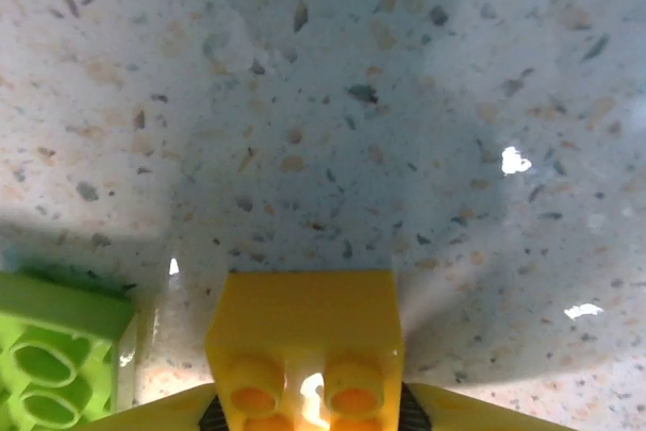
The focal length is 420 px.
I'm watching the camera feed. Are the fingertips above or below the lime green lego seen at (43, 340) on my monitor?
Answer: below
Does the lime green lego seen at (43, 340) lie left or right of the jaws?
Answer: left
